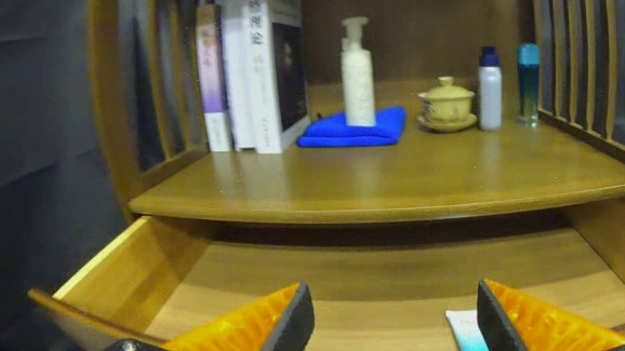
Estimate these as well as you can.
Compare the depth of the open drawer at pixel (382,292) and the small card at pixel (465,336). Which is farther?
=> open drawer
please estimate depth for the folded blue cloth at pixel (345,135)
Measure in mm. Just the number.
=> 465
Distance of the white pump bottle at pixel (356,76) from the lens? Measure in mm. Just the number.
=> 482
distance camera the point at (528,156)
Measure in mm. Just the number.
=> 337
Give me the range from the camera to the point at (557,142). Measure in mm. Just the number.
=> 367
